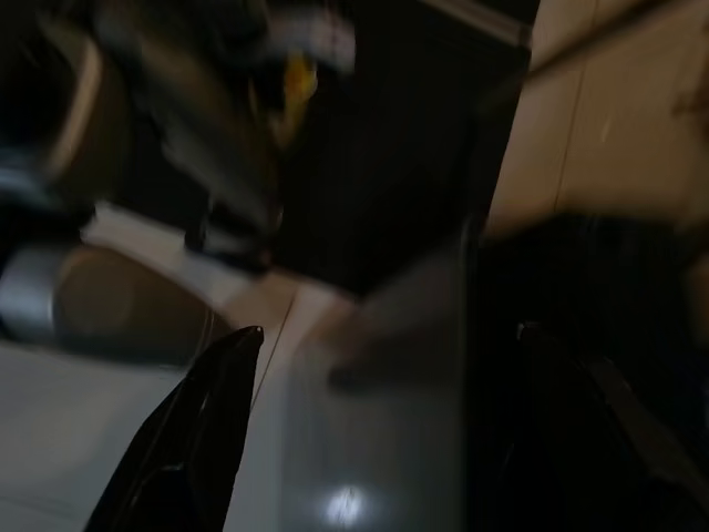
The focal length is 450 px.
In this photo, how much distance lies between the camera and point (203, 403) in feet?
0.254

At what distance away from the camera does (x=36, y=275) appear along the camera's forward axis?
279mm

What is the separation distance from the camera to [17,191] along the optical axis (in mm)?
253

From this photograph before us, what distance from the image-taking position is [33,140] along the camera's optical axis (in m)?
0.242

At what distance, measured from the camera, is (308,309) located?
37.39 inches

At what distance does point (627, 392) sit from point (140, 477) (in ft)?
0.263

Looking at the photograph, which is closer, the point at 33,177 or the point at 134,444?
the point at 134,444

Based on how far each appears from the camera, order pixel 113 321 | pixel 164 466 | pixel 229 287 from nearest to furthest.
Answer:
1. pixel 164 466
2. pixel 113 321
3. pixel 229 287

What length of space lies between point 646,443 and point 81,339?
35.9 cm

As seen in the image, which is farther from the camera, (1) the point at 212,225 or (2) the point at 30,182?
(1) the point at 212,225

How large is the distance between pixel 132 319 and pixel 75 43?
20.8 centimetres

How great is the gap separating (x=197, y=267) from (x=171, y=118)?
53.4 centimetres

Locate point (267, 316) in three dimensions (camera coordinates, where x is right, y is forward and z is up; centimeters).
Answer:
(-18.6, 92.6, -12.4)

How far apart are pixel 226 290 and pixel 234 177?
0.426 meters

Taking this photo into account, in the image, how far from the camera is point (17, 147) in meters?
0.242

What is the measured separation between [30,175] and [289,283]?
709 mm

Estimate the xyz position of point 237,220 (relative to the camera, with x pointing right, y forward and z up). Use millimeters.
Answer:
(-184, 684, 57)

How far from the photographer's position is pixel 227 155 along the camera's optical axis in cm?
50.3

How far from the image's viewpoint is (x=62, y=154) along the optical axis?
245 millimetres

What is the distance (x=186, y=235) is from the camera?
0.916 m

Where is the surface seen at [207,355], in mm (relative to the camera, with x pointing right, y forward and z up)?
(-31, 92, -20)

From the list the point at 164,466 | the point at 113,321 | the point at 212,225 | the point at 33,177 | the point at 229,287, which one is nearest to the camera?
the point at 164,466

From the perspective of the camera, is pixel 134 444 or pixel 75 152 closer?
pixel 134 444
